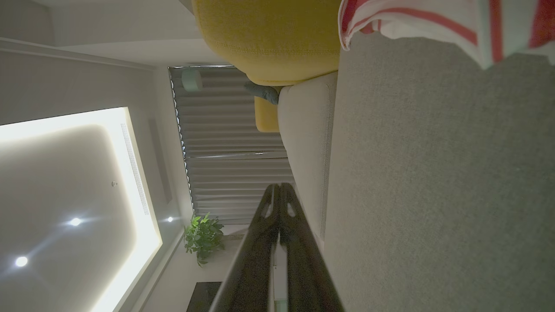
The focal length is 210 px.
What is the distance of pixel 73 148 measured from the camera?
206.7 centimetres

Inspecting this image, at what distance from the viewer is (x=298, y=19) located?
0.441 metres

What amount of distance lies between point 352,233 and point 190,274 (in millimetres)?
3679

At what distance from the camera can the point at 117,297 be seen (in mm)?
2681

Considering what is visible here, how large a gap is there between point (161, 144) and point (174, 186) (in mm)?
860

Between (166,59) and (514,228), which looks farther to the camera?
(166,59)

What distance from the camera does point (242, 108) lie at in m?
3.637

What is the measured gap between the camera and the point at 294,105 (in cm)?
113.2

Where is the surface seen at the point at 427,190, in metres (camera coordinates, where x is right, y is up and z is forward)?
(0.110, -0.013, 0.156)

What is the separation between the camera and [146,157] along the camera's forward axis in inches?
128.05

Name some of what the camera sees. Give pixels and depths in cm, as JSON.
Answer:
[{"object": "potted plant", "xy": [201, 236], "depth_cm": 350.9}]

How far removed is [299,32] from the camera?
1.492 ft

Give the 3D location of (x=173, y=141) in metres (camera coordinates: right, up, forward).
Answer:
(-1.838, 0.569, 3.741)

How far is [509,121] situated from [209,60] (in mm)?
3252

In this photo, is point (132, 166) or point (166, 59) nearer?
point (166, 59)

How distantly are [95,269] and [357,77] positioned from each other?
3265mm

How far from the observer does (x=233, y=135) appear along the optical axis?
3.810 metres
